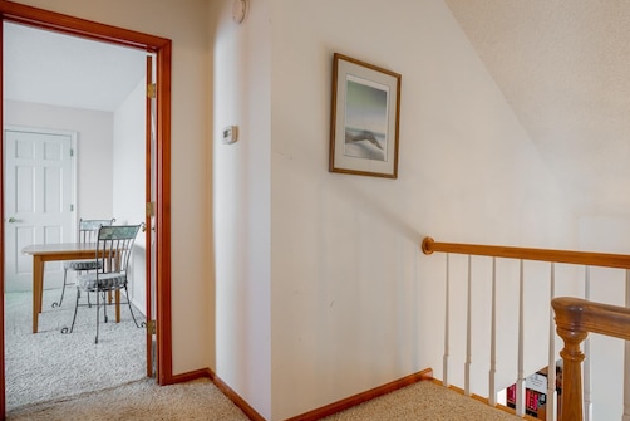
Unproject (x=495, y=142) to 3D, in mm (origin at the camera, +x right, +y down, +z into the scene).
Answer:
(1354, -504, 2841)

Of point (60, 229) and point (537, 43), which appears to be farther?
point (60, 229)

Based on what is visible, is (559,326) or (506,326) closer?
(559,326)

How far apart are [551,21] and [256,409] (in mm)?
2739

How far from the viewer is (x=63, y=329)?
3143 millimetres

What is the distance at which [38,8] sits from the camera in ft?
6.16

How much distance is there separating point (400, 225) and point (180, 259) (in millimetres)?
1344

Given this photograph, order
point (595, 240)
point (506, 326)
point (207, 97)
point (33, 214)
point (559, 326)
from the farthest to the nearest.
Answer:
1. point (33, 214)
2. point (595, 240)
3. point (506, 326)
4. point (207, 97)
5. point (559, 326)

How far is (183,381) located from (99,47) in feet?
8.92

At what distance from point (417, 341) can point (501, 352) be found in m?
1.02

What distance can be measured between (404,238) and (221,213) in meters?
1.10

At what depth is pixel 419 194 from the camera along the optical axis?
91.5 inches

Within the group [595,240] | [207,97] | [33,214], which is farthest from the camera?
[33,214]

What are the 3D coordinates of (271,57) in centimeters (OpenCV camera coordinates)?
(-20, -69, 173)

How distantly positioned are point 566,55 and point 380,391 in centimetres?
236

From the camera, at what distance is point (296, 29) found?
70.4 inches

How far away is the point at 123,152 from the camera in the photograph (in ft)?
15.5

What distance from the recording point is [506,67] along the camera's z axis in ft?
8.82

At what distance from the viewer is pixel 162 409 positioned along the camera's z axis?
1907mm

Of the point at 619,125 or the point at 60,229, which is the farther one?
the point at 60,229

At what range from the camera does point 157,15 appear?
220 centimetres

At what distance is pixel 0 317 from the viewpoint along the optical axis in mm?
1766

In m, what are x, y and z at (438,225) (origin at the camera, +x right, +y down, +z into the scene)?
(0.81, 0.10, 2.45)
